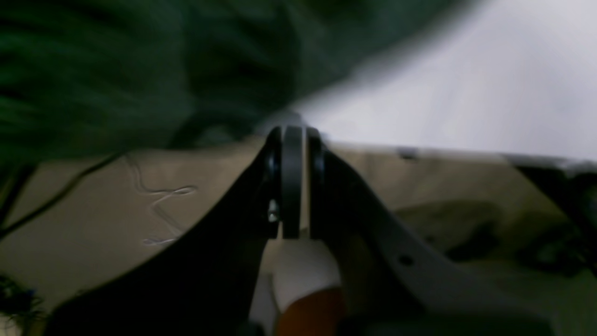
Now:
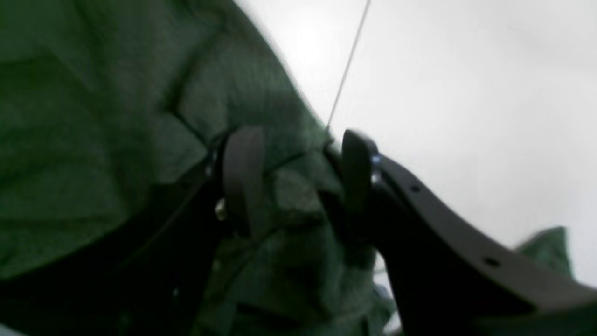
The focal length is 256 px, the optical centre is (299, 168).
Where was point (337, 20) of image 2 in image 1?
out of view
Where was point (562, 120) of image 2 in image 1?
out of view
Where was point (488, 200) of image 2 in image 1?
out of view
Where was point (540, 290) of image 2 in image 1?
on the gripper
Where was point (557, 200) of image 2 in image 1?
out of view
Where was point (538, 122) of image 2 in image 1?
out of view
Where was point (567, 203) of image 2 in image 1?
out of view
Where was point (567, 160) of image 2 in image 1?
out of view
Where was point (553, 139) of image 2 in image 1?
out of view
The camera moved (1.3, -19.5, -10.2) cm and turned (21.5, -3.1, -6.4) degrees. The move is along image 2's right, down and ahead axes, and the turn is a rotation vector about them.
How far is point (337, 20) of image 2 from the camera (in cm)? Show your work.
Match in image 1: out of view, so can't triangulate
Estimated depth ~ 14.6 cm
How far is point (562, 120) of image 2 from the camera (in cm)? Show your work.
Match in image 1: out of view, so can't triangulate
Estimated depth ~ 17.4 cm
